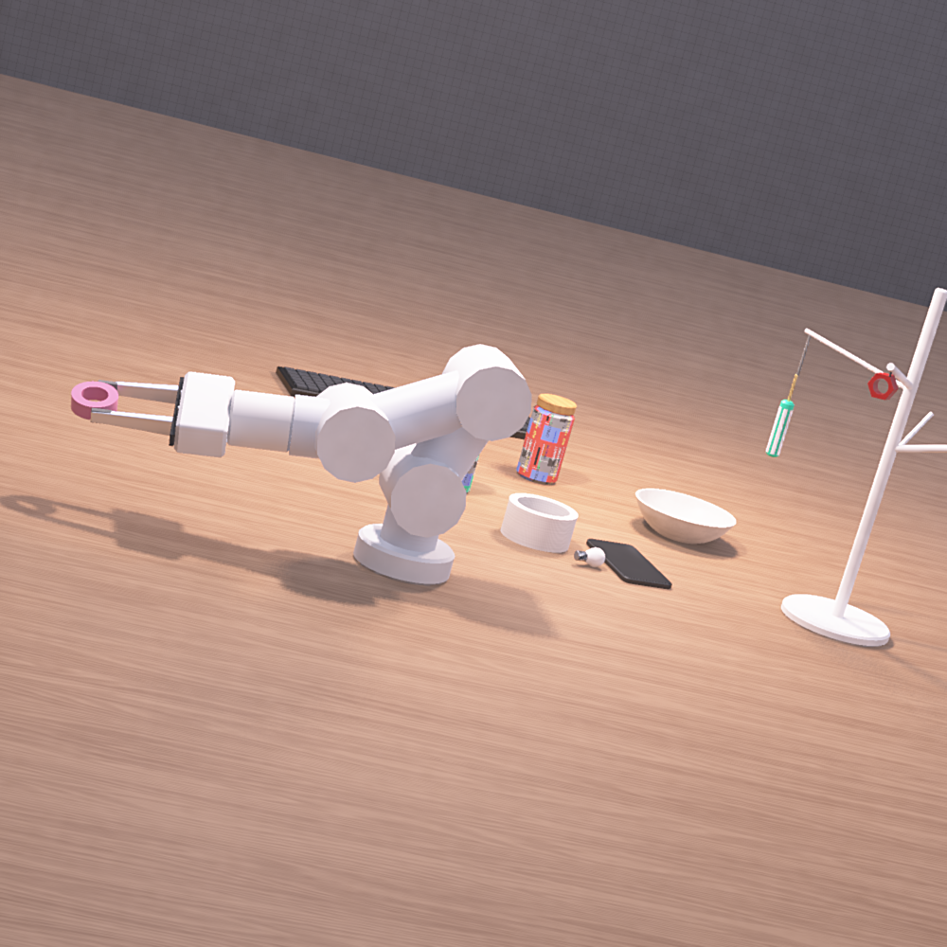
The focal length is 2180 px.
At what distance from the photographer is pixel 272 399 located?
101.41 inches

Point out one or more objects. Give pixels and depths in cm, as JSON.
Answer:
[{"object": "screwdriver", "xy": [780, 424], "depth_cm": 297.0}]

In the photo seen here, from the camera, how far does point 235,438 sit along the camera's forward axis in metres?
2.568

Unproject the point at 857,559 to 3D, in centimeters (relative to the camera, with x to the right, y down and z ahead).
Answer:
(51.7, 11.5, 293.3)

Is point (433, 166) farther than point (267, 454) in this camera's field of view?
Yes

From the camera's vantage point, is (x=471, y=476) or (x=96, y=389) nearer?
(x=96, y=389)

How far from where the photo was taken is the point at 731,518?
320.6 centimetres

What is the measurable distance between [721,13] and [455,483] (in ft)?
12.402

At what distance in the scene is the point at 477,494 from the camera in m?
3.127

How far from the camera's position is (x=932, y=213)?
6322 mm

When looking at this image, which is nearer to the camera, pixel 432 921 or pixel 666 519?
pixel 432 921

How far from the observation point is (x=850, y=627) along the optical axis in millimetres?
2925

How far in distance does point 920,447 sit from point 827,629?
0.270 meters

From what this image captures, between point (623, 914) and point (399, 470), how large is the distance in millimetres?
848

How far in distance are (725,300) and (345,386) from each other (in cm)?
299.9

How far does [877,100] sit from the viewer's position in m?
6.216

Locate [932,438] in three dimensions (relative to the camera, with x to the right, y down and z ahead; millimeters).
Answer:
(936, -70, 4444)

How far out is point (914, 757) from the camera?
2530mm
